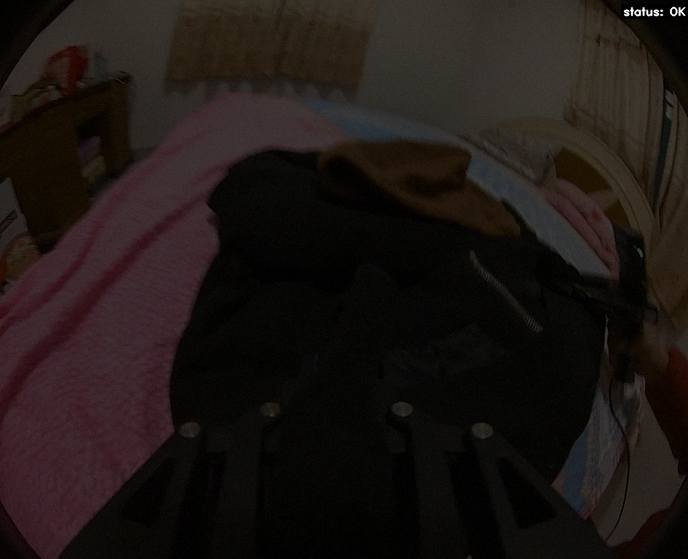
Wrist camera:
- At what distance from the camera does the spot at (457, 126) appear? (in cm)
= 179.2
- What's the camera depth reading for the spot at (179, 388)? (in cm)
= 11.0
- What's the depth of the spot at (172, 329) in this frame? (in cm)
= 15.1
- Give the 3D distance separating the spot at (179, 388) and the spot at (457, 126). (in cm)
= 251.8
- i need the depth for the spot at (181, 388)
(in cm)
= 11.0
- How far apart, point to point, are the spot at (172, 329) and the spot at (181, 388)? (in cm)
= 5.8
